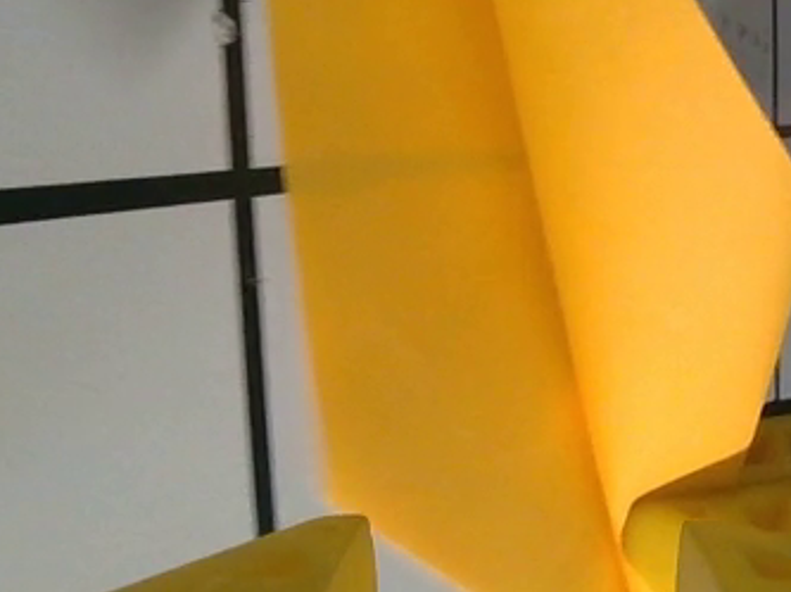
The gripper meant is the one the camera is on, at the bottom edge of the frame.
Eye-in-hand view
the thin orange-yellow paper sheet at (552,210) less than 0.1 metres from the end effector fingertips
Yes

